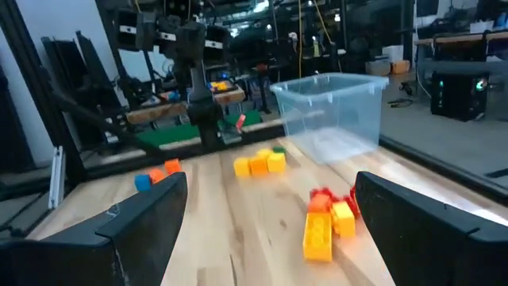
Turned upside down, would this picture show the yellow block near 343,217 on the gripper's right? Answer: no
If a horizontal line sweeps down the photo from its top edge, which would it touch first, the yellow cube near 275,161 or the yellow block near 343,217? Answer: the yellow cube
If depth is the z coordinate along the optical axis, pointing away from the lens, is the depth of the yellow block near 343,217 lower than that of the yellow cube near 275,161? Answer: yes
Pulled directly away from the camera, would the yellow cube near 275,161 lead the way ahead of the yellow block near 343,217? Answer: yes
